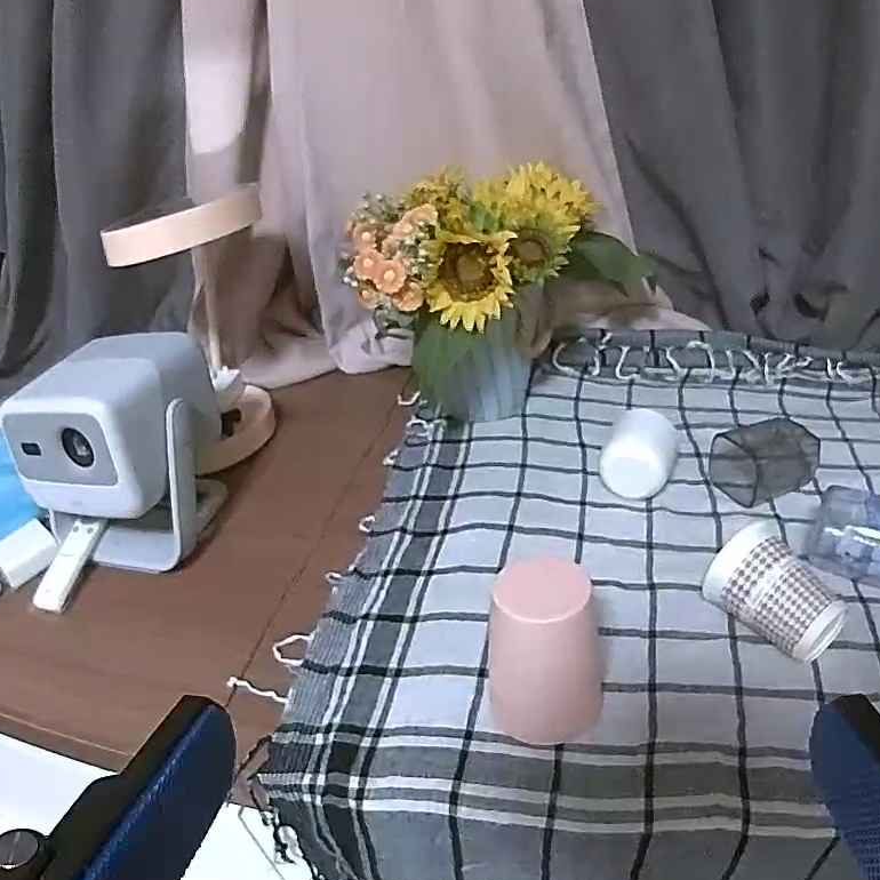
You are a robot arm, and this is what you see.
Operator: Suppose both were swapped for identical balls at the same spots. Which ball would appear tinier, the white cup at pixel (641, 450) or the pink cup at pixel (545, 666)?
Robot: the white cup
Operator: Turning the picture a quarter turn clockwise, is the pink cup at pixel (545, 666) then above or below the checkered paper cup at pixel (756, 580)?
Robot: above
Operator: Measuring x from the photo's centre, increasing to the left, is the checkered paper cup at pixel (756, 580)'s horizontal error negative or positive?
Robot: negative
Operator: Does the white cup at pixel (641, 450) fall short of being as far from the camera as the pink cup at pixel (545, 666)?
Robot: no
